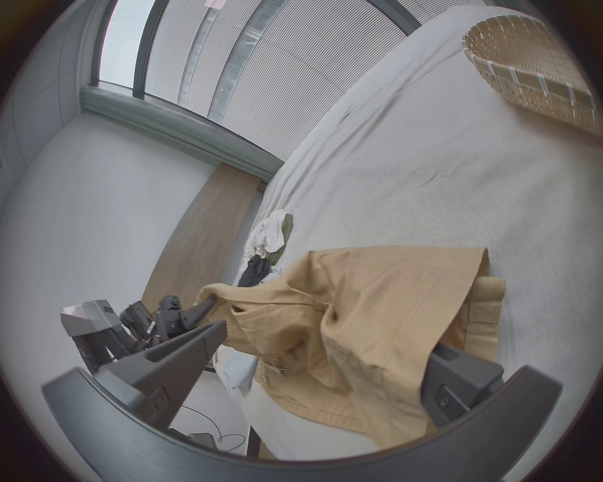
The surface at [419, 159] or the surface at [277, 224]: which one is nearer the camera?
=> The surface at [419, 159]
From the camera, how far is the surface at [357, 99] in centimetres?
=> 50.3 centimetres
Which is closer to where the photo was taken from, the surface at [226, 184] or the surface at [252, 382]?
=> The surface at [252, 382]
